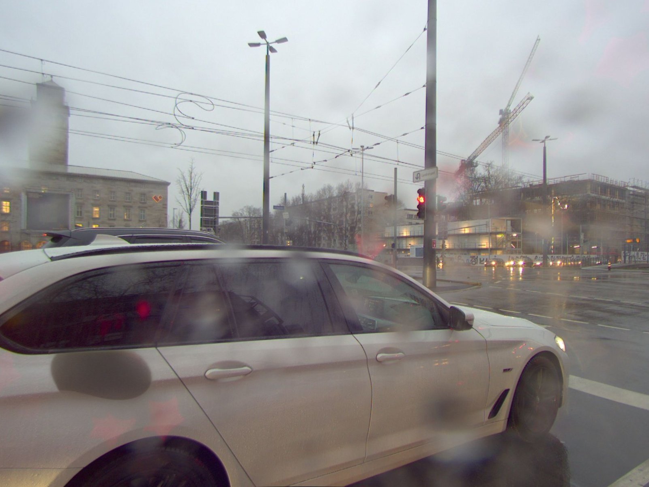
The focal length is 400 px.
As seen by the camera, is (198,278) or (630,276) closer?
(198,278)

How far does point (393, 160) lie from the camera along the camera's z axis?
49.5ft

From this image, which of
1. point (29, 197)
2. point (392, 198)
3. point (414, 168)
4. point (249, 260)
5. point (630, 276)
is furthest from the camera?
point (29, 197)

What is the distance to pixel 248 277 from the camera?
2185 mm

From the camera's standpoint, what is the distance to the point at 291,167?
76.1ft

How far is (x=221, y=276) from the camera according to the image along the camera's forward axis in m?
2.16

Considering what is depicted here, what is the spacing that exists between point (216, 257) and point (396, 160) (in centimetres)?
1378

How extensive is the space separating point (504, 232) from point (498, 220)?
316 centimetres

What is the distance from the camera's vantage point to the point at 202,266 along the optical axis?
2.04m

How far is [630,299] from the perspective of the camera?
11971 mm

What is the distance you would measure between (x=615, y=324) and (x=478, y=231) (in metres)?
73.5

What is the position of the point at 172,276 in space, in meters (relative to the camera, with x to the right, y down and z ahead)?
(-0.76, 0.16, 1.95)

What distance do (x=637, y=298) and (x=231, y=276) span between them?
13847 millimetres

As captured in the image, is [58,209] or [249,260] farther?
[58,209]

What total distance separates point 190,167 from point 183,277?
835 inches

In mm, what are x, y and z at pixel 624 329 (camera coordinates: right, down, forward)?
(5514, 1520, 7589)

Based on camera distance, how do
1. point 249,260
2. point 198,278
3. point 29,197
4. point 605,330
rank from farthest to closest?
point 29,197 > point 605,330 > point 249,260 > point 198,278

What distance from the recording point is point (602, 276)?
38640 millimetres

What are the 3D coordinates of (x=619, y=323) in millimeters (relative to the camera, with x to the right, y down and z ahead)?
(5831, 1524, 8160)

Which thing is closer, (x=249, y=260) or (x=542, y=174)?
(x=249, y=260)

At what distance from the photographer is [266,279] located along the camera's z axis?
2.27 m

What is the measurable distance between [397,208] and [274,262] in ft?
44.5

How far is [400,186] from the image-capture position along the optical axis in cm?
1531
